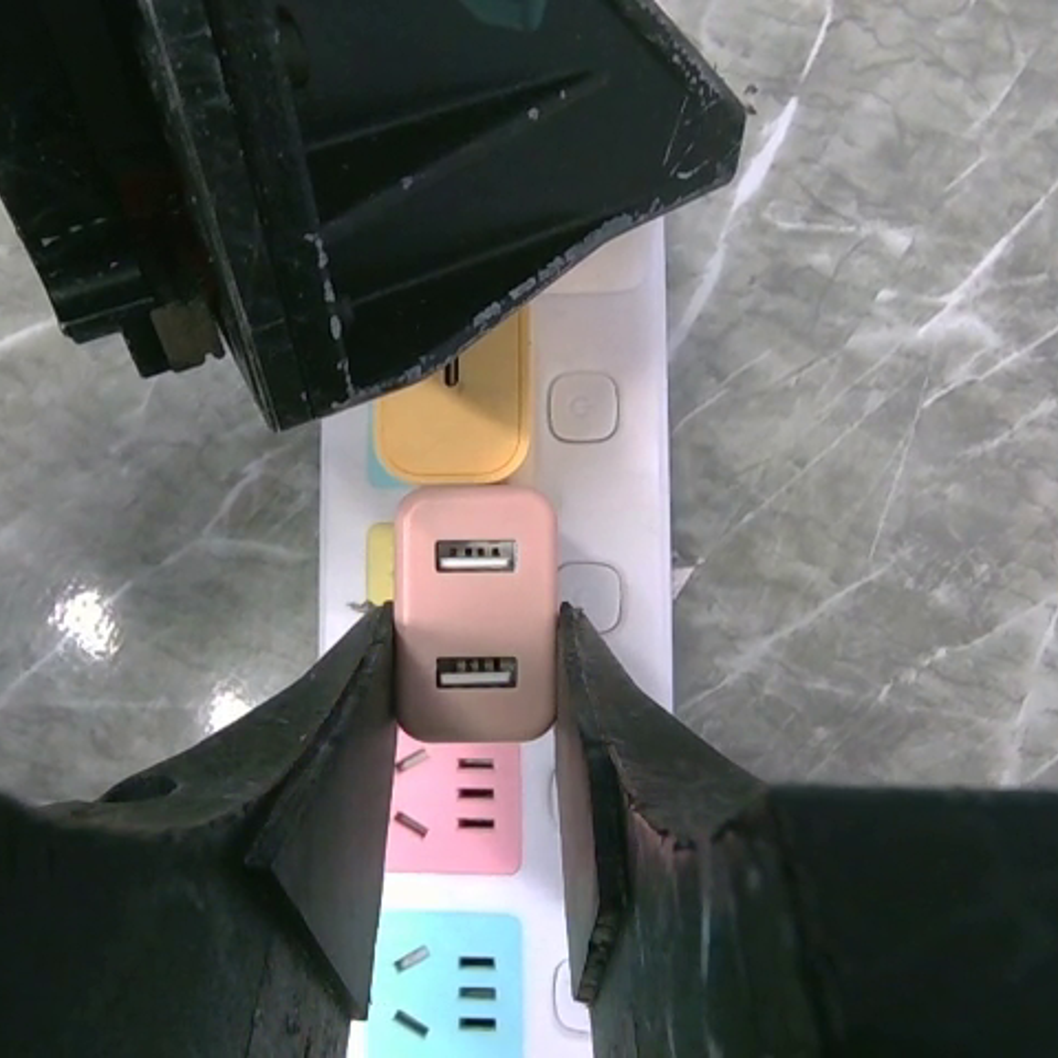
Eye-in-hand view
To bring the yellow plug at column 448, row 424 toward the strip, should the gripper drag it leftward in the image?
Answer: no
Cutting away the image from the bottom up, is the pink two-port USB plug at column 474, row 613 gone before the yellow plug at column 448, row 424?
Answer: yes
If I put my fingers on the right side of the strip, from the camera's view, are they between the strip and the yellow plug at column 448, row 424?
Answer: no
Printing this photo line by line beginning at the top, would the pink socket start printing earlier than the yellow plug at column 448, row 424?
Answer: no
